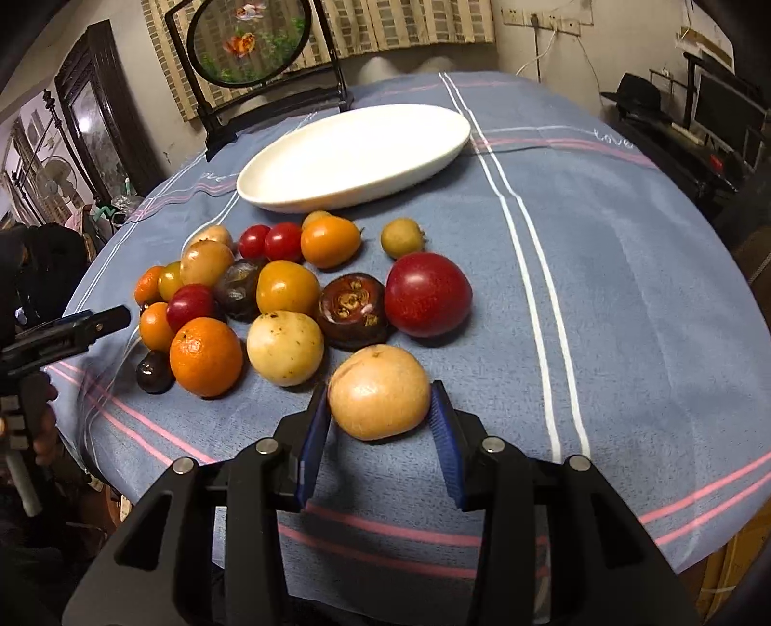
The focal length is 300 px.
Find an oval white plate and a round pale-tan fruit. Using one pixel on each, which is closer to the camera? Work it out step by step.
Oval white plate: at (354, 157), depth ~ 30.0 cm
Round pale-tan fruit: at (379, 390), depth ~ 10.2 cm
Depths: 10.2 < 30.0
Closer to the camera: round pale-tan fruit
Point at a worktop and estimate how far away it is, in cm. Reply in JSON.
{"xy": [603, 270], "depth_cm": 14.3}
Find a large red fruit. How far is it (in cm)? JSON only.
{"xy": [428, 294], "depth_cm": 12.7}
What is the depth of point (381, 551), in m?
0.084
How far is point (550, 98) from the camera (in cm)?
35.3
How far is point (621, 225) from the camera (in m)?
0.159
